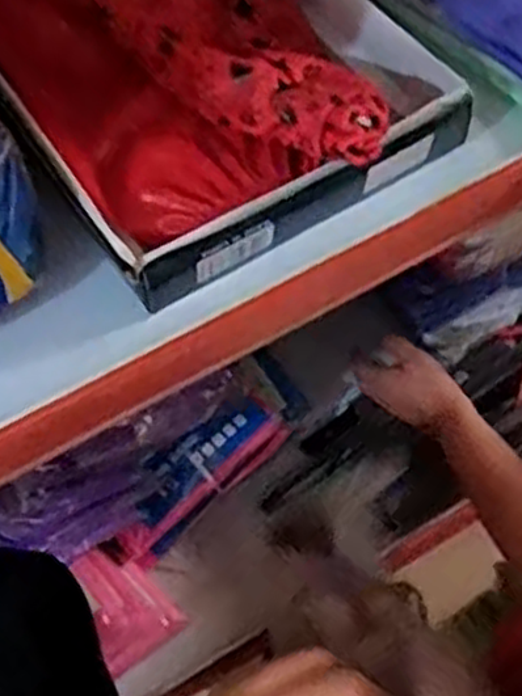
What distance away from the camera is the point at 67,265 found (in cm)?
57.5

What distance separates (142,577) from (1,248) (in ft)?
1.659

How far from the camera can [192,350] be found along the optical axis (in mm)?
544

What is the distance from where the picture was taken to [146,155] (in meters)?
0.609

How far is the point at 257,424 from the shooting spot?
950mm

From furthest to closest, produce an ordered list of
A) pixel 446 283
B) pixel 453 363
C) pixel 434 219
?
pixel 453 363, pixel 446 283, pixel 434 219

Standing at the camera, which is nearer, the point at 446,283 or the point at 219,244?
the point at 219,244

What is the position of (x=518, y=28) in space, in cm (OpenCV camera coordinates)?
(18.2, -22.5, 65.8)

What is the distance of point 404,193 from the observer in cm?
60.9

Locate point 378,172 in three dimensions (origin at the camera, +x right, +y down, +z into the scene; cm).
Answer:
(7.4, -11.0, 58.3)

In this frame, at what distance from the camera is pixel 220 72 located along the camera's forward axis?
0.599 metres

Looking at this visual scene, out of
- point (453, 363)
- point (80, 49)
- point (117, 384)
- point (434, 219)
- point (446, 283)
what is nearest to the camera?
point (117, 384)

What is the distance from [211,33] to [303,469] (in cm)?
54.7

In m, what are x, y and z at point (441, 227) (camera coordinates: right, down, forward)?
(0.116, -0.077, 0.591)

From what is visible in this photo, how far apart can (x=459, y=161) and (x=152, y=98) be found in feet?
0.680

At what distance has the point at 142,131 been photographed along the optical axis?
2.013 ft

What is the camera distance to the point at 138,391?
0.540 meters

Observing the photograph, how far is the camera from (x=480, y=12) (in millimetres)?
671

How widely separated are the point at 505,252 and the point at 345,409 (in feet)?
0.858

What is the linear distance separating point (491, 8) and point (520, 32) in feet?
0.098

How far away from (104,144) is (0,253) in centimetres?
14.5

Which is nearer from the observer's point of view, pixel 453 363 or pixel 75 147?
pixel 75 147

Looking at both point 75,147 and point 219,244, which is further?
point 75,147
